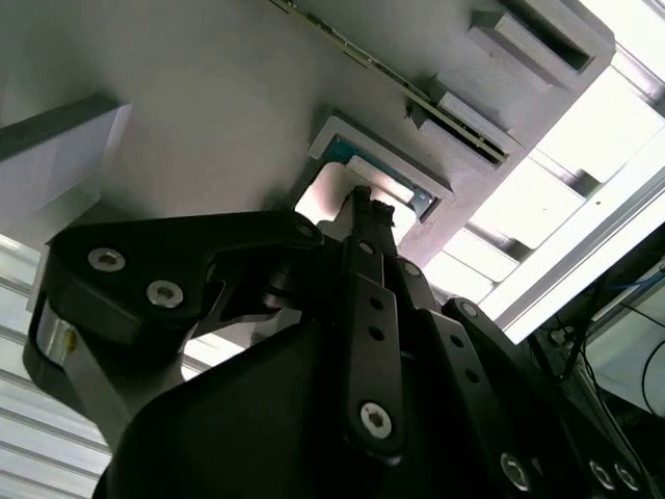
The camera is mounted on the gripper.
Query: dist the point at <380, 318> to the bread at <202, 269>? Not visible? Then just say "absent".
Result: absent
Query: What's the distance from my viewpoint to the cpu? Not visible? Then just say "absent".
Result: 160 mm
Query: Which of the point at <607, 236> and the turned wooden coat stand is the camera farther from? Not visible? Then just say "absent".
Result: absent
